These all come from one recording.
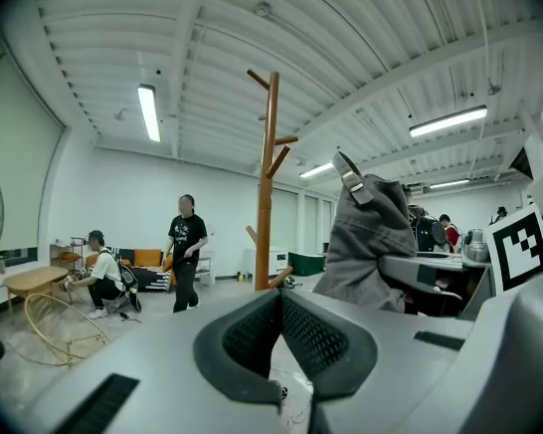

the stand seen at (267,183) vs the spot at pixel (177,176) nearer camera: The stand seen at (267,183)
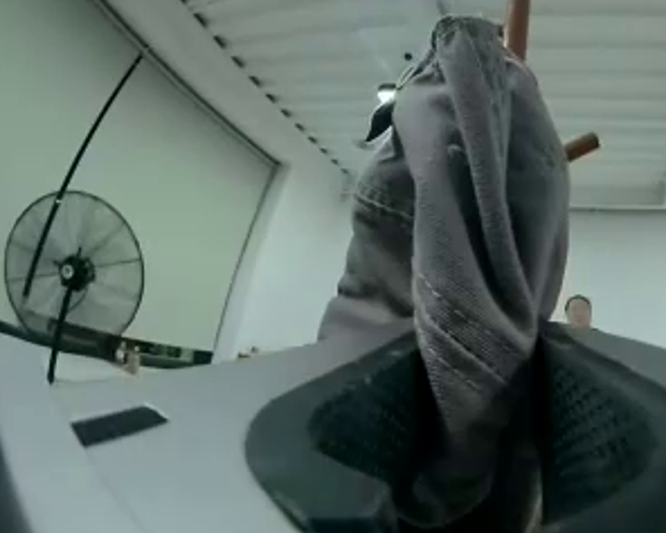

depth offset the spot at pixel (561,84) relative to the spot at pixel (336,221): -12.6 ft
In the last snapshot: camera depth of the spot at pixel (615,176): 11.0 ft
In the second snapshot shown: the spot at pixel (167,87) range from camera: 12.1 ft
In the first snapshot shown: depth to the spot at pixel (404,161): 12.4 ft
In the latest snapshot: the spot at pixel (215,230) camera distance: 15.7 ft
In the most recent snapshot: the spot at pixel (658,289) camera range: 10.9 ft
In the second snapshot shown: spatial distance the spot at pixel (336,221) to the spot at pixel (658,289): 16.9 ft
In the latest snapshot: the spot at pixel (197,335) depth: 16.3 ft
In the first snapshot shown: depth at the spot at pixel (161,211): 13.3 ft
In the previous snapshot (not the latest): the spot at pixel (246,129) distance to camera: 10.9 ft
